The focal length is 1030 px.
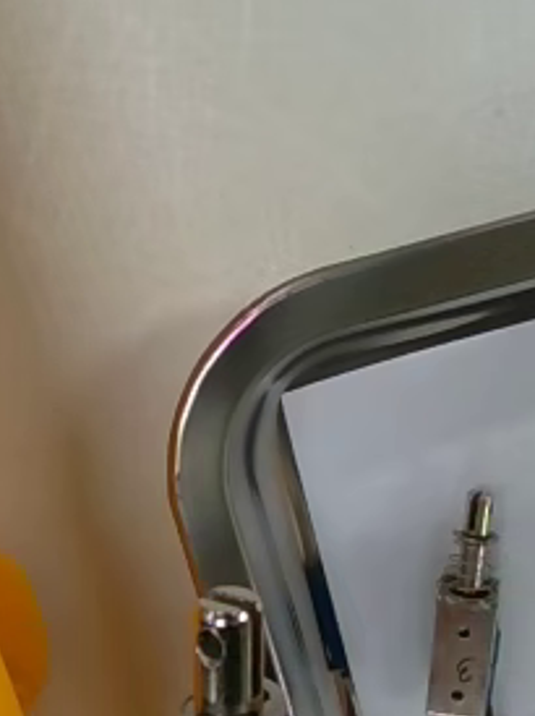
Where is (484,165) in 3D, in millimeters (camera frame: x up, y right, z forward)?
(40, 46, 224)

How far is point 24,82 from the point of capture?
0.692 feet

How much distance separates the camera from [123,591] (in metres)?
0.23

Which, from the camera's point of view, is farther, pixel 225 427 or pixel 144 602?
pixel 144 602

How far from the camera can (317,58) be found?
0.712ft

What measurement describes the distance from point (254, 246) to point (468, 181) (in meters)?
0.05

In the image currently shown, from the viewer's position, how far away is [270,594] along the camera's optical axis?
20.9 centimetres

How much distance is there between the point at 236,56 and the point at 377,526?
10.5cm

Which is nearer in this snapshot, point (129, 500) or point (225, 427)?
point (225, 427)

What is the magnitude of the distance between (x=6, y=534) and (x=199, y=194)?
0.09 metres

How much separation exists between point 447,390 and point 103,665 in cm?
10.1

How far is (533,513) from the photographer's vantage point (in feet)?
0.77

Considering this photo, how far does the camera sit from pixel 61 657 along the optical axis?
0.23 metres

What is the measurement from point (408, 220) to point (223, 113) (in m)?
0.04

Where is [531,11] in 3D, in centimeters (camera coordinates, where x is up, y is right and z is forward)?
(7.0, 5.4, 22.0)

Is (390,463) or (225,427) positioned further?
(390,463)

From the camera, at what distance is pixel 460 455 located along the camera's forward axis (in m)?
0.23

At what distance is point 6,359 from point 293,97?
0.265ft

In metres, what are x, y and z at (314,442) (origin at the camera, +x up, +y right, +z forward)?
(-0.019, 0.010, 0.226)

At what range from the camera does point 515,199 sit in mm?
226

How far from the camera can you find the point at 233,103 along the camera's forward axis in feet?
0.71
